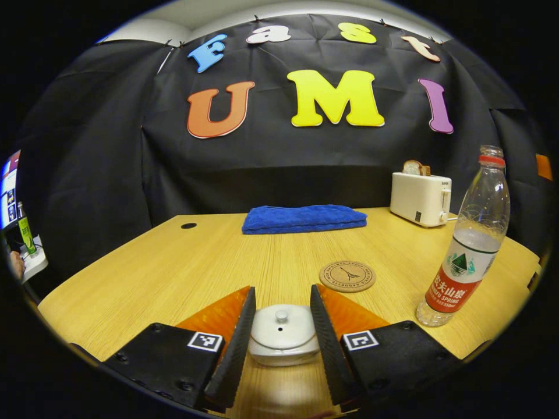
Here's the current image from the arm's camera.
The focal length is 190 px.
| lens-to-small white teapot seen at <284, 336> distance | 78 millimetres. |
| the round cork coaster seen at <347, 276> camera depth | 250 millimetres. |
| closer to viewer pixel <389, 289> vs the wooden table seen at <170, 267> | Pixel <389, 289>. |
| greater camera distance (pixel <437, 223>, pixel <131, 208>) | Pixel <131, 208>. |
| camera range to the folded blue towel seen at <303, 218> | 468 millimetres. |
